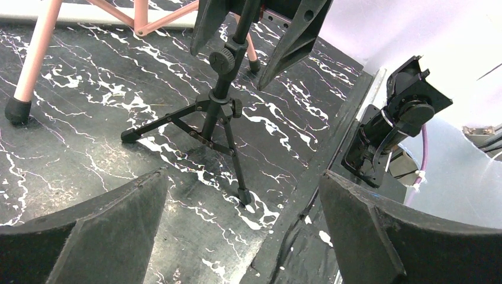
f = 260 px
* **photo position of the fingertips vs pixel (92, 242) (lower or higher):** higher
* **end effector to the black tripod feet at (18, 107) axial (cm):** 11.9
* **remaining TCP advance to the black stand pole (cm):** 12.1
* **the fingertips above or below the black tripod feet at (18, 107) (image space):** below
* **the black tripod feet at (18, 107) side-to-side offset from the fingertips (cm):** left: 24.0
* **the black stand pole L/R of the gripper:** left
